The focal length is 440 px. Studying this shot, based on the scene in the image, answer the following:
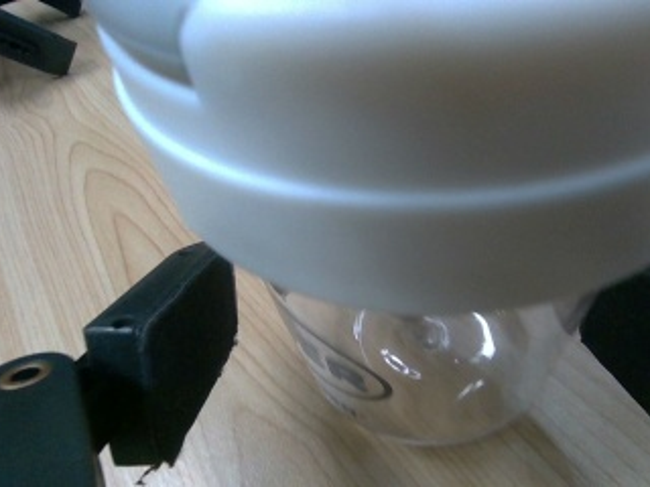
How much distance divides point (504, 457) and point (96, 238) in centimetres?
17.0

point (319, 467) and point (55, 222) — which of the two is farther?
point (55, 222)

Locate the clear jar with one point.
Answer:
(423, 374)

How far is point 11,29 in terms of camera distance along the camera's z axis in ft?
0.854

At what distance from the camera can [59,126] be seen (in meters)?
0.250

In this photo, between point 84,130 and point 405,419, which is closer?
point 405,419

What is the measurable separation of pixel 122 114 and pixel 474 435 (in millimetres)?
234

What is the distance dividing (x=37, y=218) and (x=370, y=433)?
6.81 inches

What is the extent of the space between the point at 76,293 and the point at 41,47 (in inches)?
7.10

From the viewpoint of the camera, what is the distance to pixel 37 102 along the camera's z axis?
27.1 centimetres

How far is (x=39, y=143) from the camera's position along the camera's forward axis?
0.798 ft

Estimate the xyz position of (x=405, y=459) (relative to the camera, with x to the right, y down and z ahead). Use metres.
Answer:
(0.021, 0.057, 0.115)

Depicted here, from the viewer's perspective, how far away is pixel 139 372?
2.56 inches

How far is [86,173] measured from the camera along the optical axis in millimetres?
219

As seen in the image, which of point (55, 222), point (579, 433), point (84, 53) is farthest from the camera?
point (84, 53)

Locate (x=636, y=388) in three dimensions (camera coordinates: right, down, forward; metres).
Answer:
(0.055, 0.026, 0.073)

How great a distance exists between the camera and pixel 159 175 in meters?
0.208

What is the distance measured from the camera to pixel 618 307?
7.6cm
